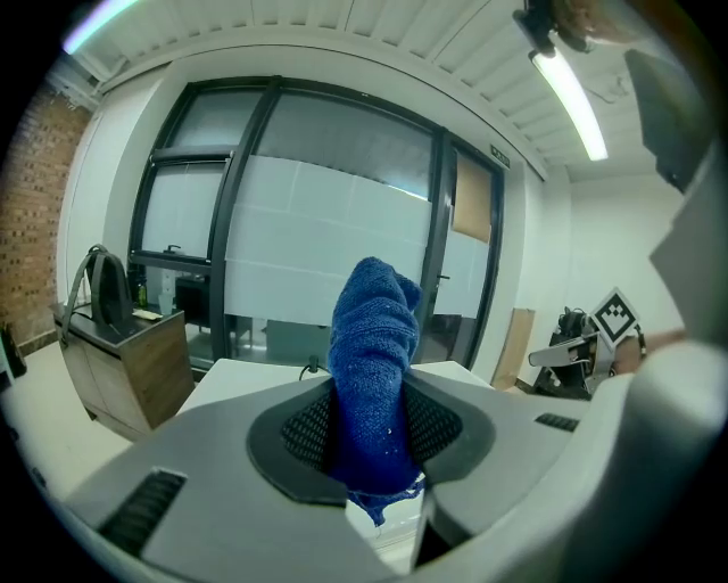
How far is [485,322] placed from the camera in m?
1.69

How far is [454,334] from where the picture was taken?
1.63 metres

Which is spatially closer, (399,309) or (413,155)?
(399,309)

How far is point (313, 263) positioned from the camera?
1163mm

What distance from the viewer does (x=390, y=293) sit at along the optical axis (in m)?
0.10

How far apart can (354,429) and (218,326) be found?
1.38 m

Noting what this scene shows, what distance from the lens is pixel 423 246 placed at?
1389 mm

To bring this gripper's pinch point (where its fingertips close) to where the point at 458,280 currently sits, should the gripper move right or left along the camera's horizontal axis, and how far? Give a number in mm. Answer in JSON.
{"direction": "right", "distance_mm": 884}

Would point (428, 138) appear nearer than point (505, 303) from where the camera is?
Yes

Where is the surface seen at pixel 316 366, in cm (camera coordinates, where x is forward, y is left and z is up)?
(78.2, 23.9, -37.0)

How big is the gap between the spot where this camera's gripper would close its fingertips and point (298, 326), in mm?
1230

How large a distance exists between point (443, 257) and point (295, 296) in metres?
1.24

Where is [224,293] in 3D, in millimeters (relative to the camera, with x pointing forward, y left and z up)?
(1008, 988, -20)

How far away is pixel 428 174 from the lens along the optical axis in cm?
130.8

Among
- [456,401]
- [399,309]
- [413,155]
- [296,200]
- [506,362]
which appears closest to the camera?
[456,401]

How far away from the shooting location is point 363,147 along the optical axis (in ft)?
3.67

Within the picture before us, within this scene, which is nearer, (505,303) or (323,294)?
(323,294)

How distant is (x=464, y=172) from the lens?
1.37 m

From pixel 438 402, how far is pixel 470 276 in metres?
1.82

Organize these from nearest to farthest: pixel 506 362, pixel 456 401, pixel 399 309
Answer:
pixel 456 401, pixel 399 309, pixel 506 362

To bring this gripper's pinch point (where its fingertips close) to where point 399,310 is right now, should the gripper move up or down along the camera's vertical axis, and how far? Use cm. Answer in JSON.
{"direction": "up", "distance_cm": 4.2}

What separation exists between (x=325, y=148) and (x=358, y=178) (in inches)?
13.41

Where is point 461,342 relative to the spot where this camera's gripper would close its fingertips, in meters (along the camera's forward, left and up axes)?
(1.579, -1.030, -0.511)

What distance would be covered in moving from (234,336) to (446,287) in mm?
1808

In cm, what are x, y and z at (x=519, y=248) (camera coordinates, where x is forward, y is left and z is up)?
(142.2, -160.7, 43.6)

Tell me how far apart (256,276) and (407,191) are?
4.339 feet

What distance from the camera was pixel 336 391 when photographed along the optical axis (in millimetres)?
87
